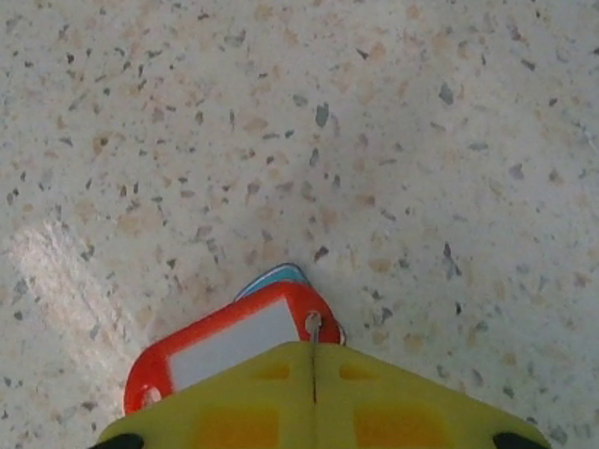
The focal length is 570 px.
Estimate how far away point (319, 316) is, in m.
0.112
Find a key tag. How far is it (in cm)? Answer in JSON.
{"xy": [221, 349], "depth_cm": 11.5}
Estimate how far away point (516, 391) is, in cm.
10.8
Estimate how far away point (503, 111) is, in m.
0.117
